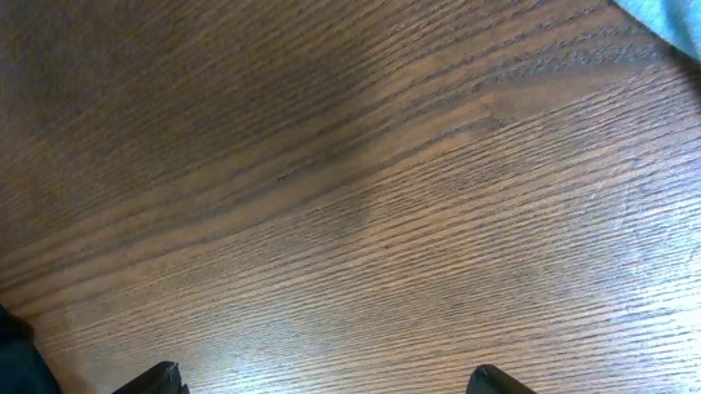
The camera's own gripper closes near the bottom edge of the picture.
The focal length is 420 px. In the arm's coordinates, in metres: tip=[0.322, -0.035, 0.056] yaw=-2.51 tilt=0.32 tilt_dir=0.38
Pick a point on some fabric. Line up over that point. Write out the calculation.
Fabric: pixel (697, 25)
Spot straight below the gripper: (380, 268)
Offset right in the image ≈ 0.073 m
Offset up in the image ≈ 0.078 m
Image right, in the arm's axes = (cos(yaw), sin(yaw)) = (cos(-2.51), sin(-2.51)) = (-0.807, -0.590)
Image up, in the arm's axes = (-sin(yaw), cos(yaw)) = (0.590, -0.807)
Move = offset right * image right + offset up * image up = 0.073 * (-0.807, -0.590) + 0.078 * (0.590, -0.807) = (-0.013, -0.106) m
New position = tip + move = (0.322, -0.035) + (-0.013, -0.106) = (0.309, -0.141) m
Distance to move = sqrt((-0.013)^2 + (-0.106)^2) = 0.107 m
Lined up before the move (within 0.02 m)? 0.107 >= 0.02, so no
